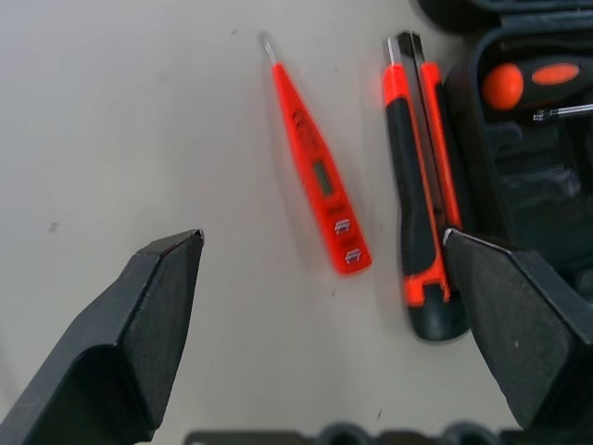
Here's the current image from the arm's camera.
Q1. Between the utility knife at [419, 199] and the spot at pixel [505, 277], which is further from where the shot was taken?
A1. utility knife at [419, 199]

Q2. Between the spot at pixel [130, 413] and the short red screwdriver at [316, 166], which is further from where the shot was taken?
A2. short red screwdriver at [316, 166]

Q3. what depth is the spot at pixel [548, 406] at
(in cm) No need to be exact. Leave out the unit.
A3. 6

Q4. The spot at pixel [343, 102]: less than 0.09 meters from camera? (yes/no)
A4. No

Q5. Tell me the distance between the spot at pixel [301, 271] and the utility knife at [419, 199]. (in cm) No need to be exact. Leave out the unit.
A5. 7

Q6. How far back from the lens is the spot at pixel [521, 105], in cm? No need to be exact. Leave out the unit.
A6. 18

